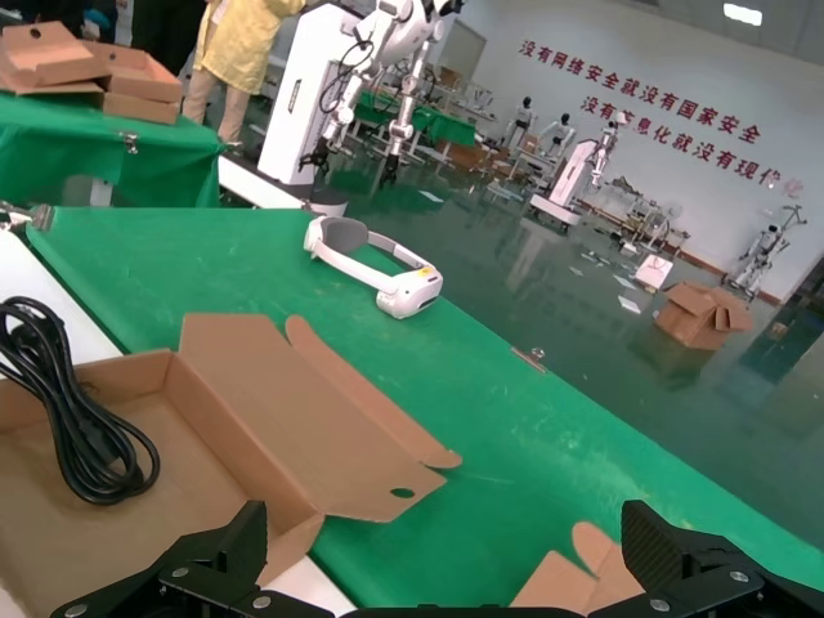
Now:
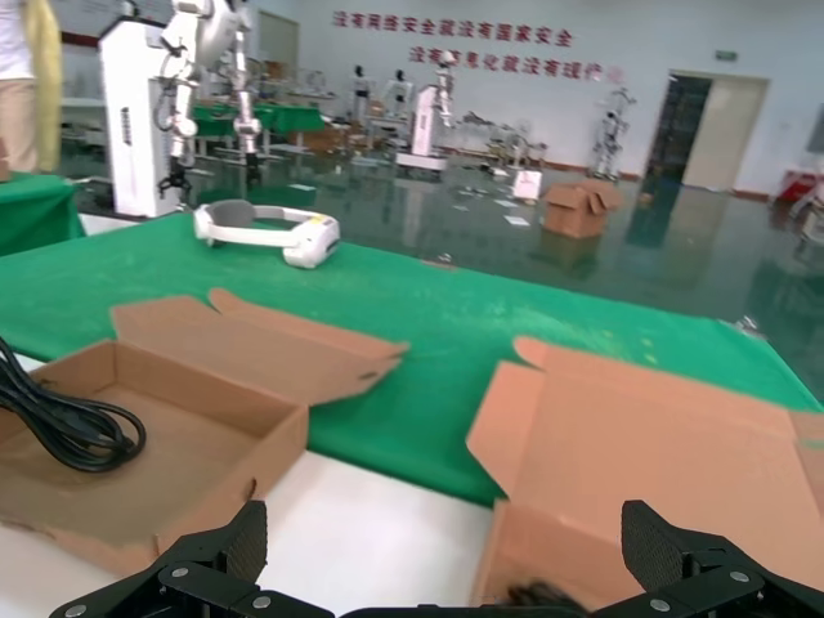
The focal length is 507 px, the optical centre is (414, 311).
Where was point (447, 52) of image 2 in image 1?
[621, 111]
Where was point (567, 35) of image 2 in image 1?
[755, 131]
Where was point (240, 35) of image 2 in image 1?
[426, 44]
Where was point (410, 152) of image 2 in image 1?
[547, 196]
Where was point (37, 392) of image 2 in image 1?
[77, 395]
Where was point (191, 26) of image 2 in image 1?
[384, 25]
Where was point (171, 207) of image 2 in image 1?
[304, 182]
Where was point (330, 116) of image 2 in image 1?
[483, 136]
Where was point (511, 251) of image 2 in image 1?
[612, 334]
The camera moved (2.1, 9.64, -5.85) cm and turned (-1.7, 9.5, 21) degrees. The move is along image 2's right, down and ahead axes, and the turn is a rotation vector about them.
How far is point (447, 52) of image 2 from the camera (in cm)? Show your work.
In image 1: (621, 111)
Lens distortion: small
Corrected for the turn = (621, 111) rotated by (1.7, -9.5, -21) degrees = (448, 57)
Shift in y = 57 - 52 = 5 px, too small to triangulate
Depth by eye ~ 581.1 cm
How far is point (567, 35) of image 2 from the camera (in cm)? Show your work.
In image 1: (755, 131)
Lens distortion: small
Corrected for the turn = (755, 131) rotated by (1.7, -9.5, -21) degrees = (569, 40)
Shift in y = 40 - 35 = 5 px, too small to triangulate
Depth by eye ~ 567.4 cm
